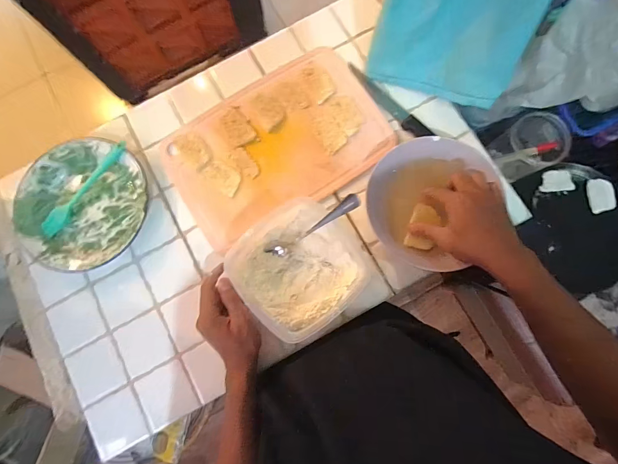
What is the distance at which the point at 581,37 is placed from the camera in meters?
0.43

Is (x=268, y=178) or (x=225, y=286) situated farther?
(x=268, y=178)

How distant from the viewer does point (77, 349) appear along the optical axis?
481 mm

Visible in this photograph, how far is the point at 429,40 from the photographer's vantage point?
45.7cm

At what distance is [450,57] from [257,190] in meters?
0.36

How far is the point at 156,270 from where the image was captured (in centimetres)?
49.3

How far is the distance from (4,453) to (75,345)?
1.622 ft

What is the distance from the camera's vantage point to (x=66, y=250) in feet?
1.66

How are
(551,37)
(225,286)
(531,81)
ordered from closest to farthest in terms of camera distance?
(225,286), (551,37), (531,81)

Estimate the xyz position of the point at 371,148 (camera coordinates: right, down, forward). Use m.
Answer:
(0.101, -0.136, 0.504)

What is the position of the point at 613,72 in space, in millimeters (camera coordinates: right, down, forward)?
(410, -215, 420)

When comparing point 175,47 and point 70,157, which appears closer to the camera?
point 70,157

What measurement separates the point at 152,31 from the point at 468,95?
142.3 cm

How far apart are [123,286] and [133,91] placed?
51.28 inches

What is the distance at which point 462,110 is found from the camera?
0.53 metres

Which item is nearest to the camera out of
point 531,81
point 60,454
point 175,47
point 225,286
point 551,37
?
point 225,286

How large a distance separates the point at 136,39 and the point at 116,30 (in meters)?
0.08

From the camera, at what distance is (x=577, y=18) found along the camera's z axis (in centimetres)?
42.9

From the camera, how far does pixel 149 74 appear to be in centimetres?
143.7

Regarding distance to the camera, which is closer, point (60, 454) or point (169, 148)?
point (169, 148)

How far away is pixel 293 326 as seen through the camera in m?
0.44

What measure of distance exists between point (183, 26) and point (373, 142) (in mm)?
1446

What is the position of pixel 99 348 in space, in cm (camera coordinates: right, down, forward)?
(-32.3, 17.9, 48.1)
